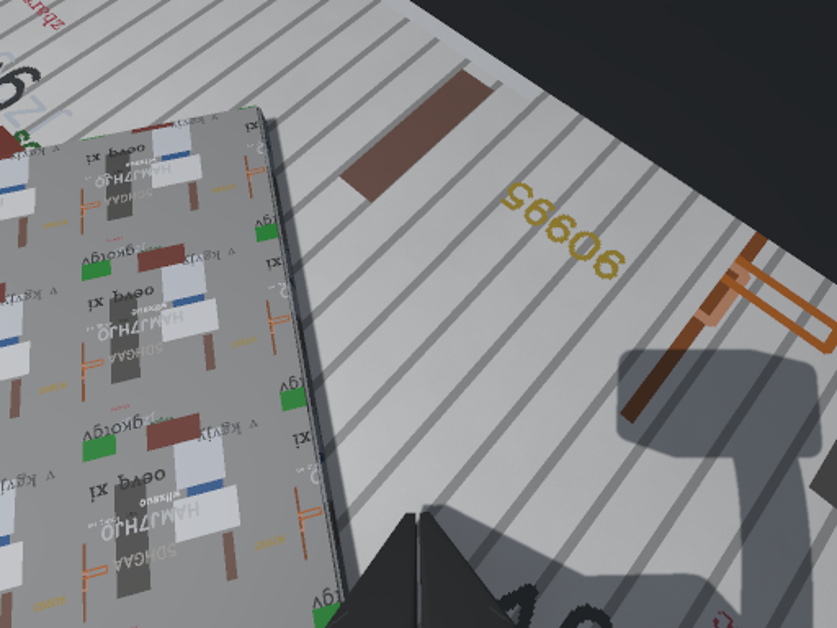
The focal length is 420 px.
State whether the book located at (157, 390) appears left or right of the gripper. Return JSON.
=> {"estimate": "left"}
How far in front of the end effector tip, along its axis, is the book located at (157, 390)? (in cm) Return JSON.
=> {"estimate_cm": 2}
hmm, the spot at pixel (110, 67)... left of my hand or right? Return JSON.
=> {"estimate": "left"}
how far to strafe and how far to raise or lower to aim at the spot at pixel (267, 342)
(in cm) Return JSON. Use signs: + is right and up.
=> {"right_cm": -5, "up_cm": 4}
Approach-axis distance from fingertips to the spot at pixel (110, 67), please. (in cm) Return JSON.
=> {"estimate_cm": 12}
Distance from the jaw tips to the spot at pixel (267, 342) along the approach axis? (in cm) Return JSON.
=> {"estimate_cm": 3}
